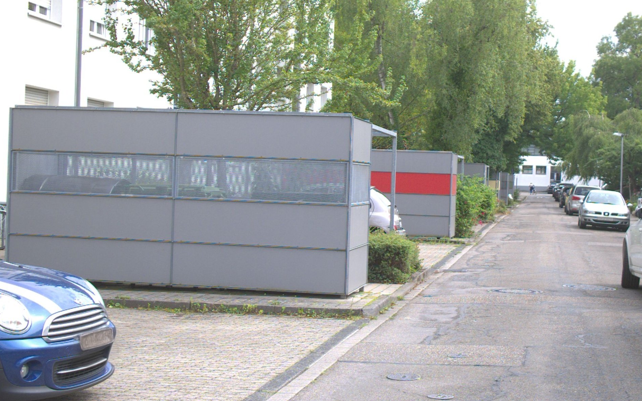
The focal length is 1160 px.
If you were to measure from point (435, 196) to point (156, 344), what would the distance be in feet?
65.4

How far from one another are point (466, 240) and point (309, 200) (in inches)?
616

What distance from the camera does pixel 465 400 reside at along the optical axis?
8167 millimetres

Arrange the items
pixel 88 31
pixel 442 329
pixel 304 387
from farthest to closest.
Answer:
1. pixel 88 31
2. pixel 442 329
3. pixel 304 387

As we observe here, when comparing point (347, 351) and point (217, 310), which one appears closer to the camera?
point (347, 351)

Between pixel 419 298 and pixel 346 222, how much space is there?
2008mm

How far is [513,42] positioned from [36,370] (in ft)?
128

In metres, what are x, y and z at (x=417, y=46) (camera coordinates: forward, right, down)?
(43.89, 3.65, -5.79)

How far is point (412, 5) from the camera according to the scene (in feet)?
142

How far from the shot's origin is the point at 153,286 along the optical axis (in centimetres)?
1516

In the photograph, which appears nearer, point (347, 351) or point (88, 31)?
point (347, 351)

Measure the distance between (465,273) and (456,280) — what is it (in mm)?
1633

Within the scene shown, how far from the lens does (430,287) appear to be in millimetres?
17324

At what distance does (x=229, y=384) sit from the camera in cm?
869

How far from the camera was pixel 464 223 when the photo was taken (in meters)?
33.0

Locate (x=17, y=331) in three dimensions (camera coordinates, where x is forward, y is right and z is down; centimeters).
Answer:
(708, -186, 80)

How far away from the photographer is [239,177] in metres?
14.5

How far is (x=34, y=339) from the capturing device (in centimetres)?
717

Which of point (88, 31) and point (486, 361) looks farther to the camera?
point (88, 31)

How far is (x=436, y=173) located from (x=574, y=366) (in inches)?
803

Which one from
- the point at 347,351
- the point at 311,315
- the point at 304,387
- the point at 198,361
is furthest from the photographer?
the point at 311,315

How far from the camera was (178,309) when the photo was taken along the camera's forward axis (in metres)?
13.5

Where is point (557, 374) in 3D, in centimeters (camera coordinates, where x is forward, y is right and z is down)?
(946, 193, 141)
